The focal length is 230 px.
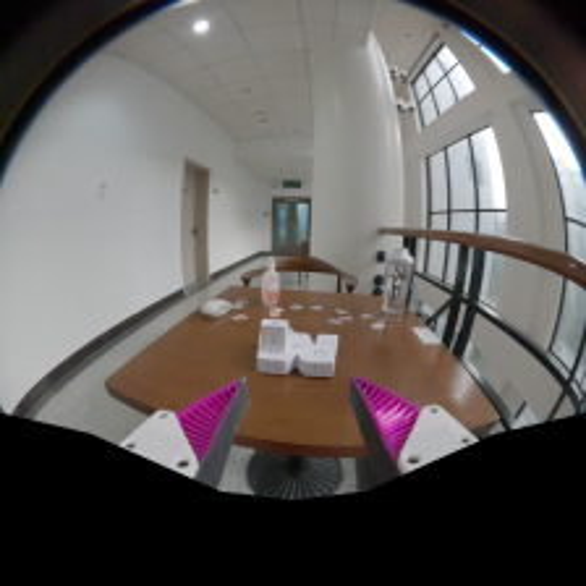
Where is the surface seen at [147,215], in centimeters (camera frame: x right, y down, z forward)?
(-170.5, -89.5, 217.1)

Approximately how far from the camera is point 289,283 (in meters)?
4.330

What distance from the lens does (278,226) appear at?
753.0cm

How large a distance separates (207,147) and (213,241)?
1830 mm

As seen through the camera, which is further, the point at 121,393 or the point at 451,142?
the point at 451,142

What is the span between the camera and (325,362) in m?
0.367

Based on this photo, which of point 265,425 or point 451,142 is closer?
point 265,425

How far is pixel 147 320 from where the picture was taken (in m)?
2.246

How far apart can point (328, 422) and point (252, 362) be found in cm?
19.5

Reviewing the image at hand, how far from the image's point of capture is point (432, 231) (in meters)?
0.785

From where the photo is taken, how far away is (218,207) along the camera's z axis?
419.8cm

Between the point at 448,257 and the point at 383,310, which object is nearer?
the point at 383,310

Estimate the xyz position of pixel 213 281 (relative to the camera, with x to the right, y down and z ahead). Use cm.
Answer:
(-154.0, -21.3, 421.5)

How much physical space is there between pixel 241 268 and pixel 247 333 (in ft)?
17.259

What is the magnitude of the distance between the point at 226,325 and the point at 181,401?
0.292m

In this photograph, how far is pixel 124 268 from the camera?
1.882 metres

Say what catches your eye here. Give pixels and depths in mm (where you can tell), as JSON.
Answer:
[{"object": "curved wooden railing", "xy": [500, 247]}, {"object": "round brown wooden table", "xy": [197, 380], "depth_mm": 342}, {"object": "white charger", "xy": [273, 341], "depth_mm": 388}, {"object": "bottle", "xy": [270, 283], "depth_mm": 703}, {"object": "white power strip", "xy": [315, 354], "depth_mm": 389}, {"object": "door", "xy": [291, 226], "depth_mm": 7469}]

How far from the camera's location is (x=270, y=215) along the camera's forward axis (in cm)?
750.2
